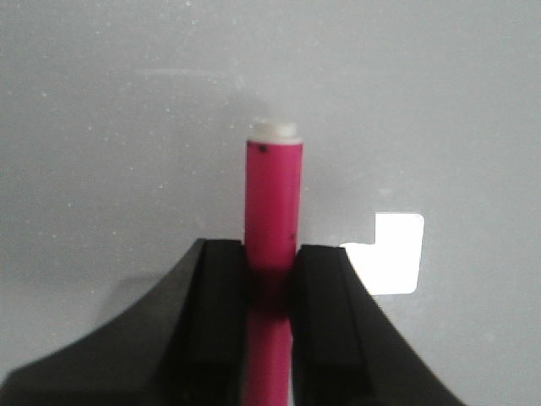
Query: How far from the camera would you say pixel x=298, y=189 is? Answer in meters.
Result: 0.106 m
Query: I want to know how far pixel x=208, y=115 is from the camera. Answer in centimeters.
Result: 13.2 cm
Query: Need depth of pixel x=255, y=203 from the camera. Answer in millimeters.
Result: 104 mm
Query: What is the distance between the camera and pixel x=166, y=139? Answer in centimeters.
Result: 13.3 cm
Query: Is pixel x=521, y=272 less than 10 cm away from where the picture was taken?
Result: no
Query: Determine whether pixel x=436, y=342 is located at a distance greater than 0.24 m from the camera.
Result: no
